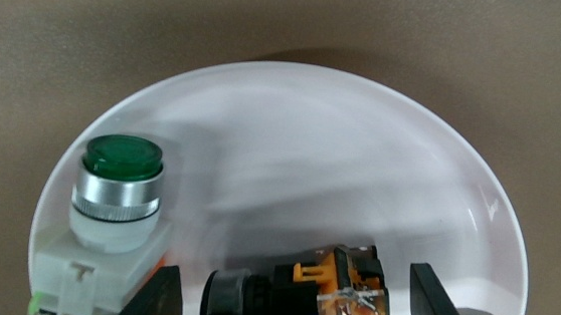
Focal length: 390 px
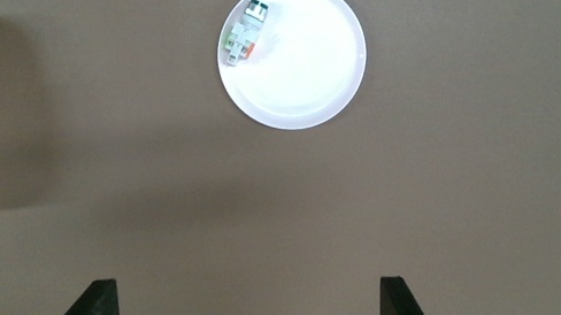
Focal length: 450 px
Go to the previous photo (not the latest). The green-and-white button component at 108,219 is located 8 centimetres from the end effector's fingertips.
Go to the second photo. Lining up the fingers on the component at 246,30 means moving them 2 centimetres left and 13 centimetres up.
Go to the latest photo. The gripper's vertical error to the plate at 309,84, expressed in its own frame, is 6 centimetres up.
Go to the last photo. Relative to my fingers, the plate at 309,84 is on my right.
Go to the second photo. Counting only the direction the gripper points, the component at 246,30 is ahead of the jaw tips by 39 centimetres.
